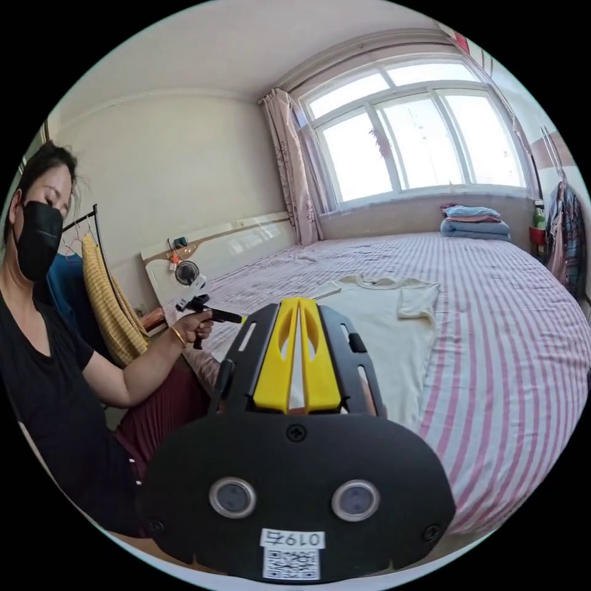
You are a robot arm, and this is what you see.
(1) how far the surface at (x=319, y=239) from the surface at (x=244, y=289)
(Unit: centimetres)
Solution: approximately 188.0 centimetres
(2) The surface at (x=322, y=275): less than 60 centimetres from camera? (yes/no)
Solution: no
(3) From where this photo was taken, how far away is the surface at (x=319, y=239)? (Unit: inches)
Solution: approximately 108.1 inches
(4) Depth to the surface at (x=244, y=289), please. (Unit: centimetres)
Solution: approximately 131.0 centimetres
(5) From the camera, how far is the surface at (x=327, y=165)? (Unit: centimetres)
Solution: approximately 239.7 centimetres
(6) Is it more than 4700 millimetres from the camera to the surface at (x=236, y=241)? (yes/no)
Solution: no
